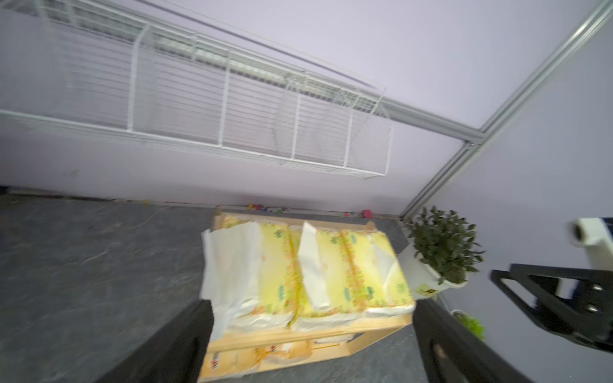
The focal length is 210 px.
<question>Please determine whether point <186, 367> is closer to the camera than point <359, 104>. (Y/N)</question>
<answer>Y.</answer>
<question>Tell me: point <344, 247> or point <244, 86>, which is nearer the camera?</question>
<answer>Point <344, 247>.</answer>
<question>From the camera, how far is point <490, 71> in cm?</question>
<answer>54.7 cm.</answer>
<question>camera to point <440, 139> distance pls
Answer in cm.</question>
<answer>69.3 cm.</answer>
<question>Tell me the distance from the camera to point <180, 323>. Answer in cm.</question>
<answer>7.9 cm.</answer>
<question>How far do you reckon point <344, 247> is from point <490, 71> in cm?</question>
<answer>58.2 cm.</answer>
